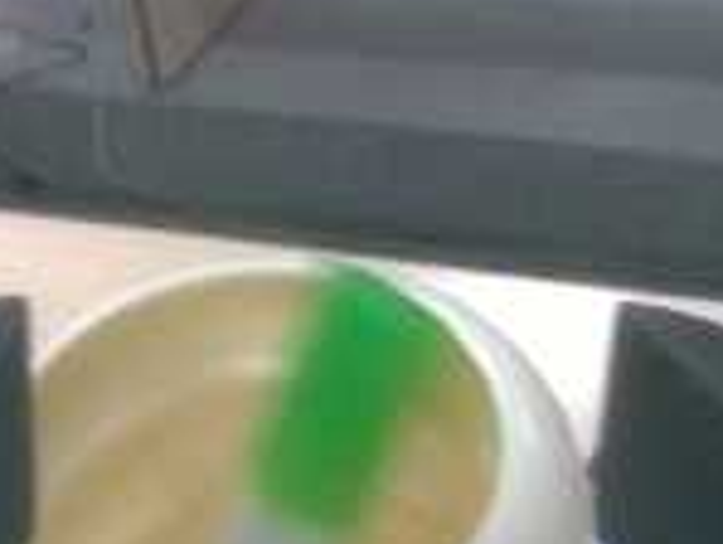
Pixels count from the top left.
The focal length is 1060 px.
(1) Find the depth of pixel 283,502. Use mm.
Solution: 178 mm
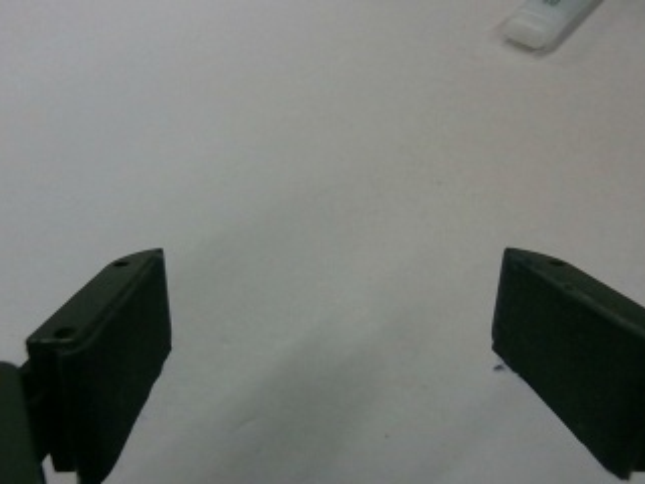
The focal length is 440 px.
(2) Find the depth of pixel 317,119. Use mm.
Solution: 206 mm
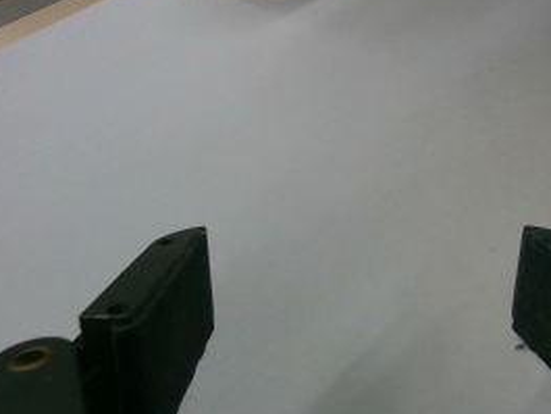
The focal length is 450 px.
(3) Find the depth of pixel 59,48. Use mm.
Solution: 335 mm
